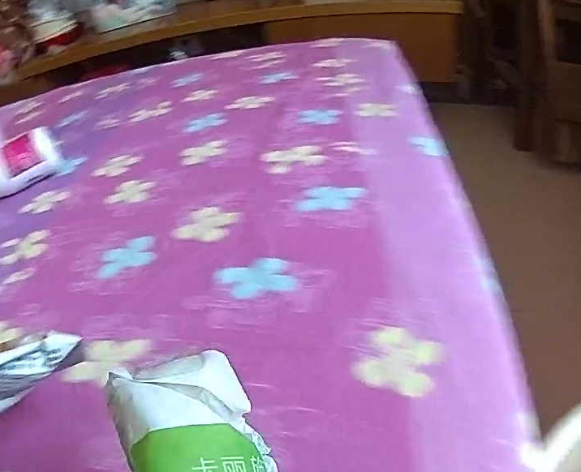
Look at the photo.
Q1. The surface at (32, 442) or the surface at (208, 217): which one is nearer the camera?
A1. The surface at (32, 442).

Q2. Give the pixel coordinates of a pink flowered tablecloth.
A2. (280, 186)

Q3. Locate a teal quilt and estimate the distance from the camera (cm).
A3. Not visible.

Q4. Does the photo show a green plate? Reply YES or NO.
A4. NO.

